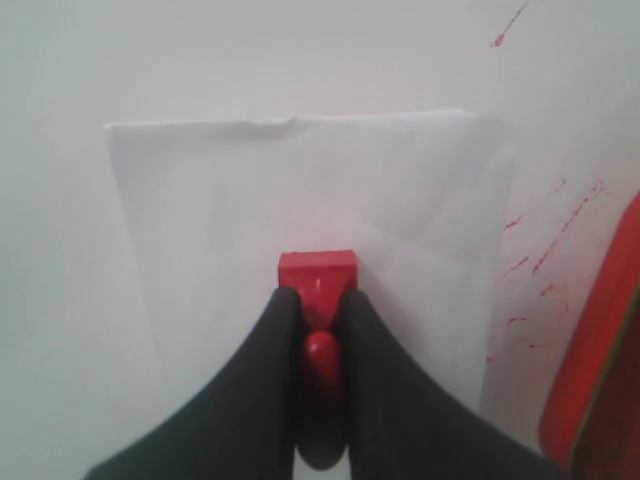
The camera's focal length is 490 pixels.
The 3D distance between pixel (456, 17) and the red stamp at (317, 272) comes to 4 inches.
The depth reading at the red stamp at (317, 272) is 5 inches.
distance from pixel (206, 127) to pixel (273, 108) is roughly 1 inch
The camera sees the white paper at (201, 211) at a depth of 7 inches.
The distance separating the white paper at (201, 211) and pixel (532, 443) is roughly 6 inches.
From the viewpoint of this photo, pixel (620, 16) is 7 inches away.
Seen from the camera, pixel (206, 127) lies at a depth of 7 inches.
